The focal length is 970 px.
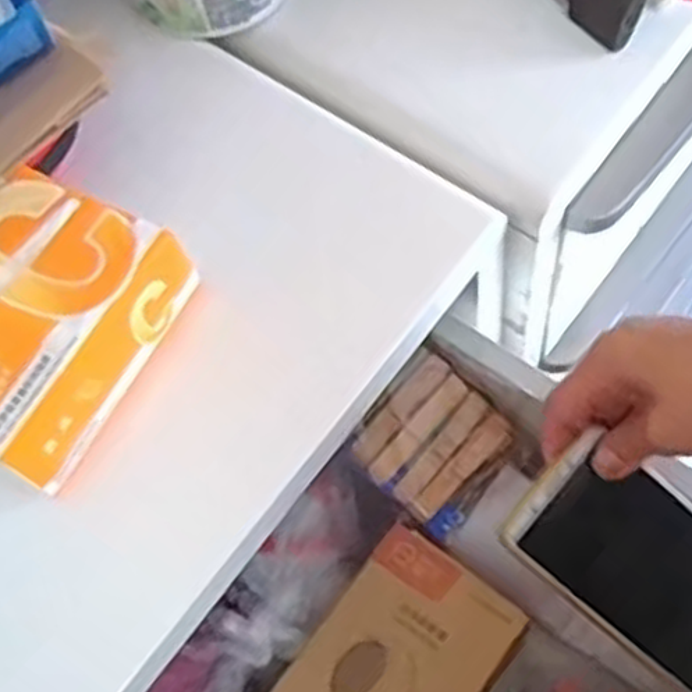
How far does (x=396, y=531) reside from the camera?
491 millimetres

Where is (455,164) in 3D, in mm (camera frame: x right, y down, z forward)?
(57, -90, 497)

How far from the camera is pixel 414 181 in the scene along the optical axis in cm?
49.4

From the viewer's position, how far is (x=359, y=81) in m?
0.522

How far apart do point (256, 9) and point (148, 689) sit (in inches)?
13.53

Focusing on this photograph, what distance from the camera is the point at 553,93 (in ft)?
1.674

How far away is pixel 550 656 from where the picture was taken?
0.525 metres

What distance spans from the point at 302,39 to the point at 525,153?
5.21 inches

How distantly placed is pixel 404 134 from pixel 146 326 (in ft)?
0.561

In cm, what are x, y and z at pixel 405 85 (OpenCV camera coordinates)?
(3.3, -13.3, 51.7)

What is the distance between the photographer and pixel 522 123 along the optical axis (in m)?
0.508

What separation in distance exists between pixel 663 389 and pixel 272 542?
0.222 m

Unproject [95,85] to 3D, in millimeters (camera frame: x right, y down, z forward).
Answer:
(-107, -112, 457)

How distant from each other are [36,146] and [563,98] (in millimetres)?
257

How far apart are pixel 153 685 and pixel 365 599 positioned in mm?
110

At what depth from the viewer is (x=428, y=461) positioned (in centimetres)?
51.2

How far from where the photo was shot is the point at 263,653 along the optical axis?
48.8 centimetres

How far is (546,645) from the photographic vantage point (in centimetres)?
52.7
